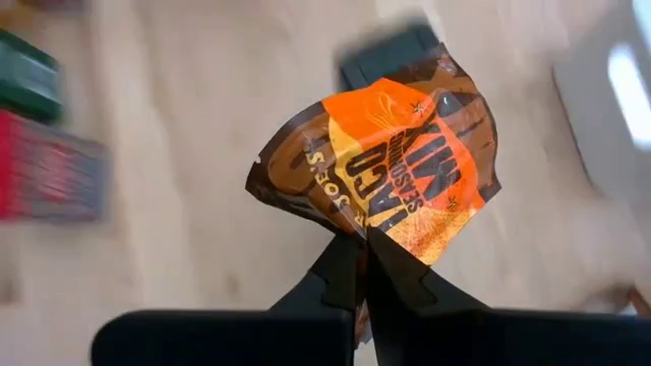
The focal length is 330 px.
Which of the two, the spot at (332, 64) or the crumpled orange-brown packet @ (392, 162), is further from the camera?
The spot at (332, 64) is the more distant one.
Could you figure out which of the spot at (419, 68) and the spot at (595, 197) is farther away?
My answer is the spot at (595, 197).
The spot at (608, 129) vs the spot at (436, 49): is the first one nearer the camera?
No.
